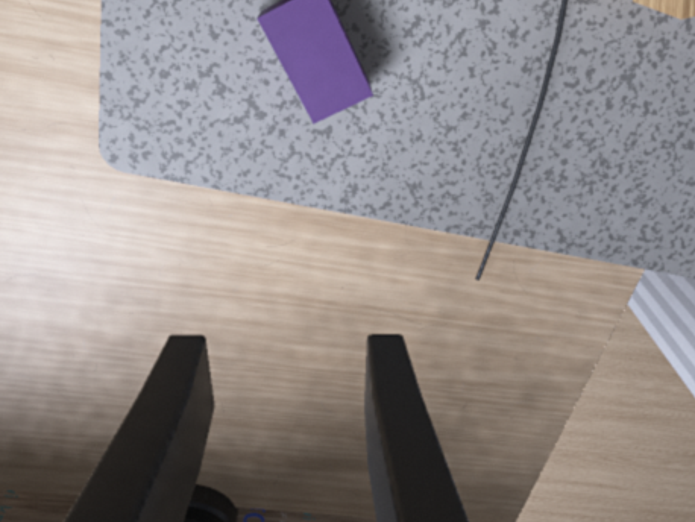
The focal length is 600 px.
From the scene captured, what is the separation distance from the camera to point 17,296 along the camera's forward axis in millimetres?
433

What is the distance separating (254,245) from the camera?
1.365 feet

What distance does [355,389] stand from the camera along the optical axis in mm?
492

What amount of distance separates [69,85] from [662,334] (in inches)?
35.75

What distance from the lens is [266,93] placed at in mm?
358

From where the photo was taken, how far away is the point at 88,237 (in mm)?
409

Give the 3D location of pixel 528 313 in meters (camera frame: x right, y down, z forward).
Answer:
(0.139, 0.040, 0.456)

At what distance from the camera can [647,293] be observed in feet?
3.23

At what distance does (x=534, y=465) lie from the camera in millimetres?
550

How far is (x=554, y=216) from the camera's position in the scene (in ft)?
1.34

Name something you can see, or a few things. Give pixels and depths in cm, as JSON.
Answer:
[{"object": "block", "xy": [316, 52], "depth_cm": 32.4}]

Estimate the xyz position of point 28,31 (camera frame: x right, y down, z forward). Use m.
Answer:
(-0.180, -0.130, 0.336)
